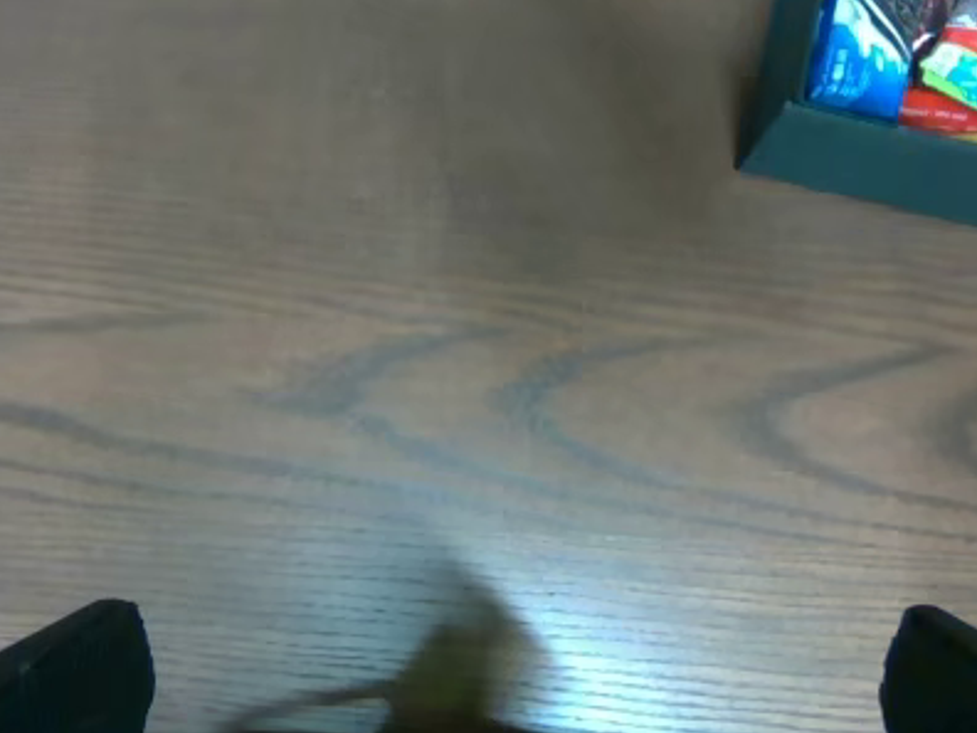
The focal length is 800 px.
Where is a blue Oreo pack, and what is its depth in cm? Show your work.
Location: (874, 6)
Edges: (824, 2), (921, 21)
Apparent span = √((921 - 824)² + (21 - 2)²) = 99 px
Real span ≈ 3.8 cm
Distance from the camera = focal length · real span / apparent span = 800 · 3.8 / 99 = 30.7 cm
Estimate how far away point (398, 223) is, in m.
0.396
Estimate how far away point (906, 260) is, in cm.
39.0
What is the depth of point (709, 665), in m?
0.371
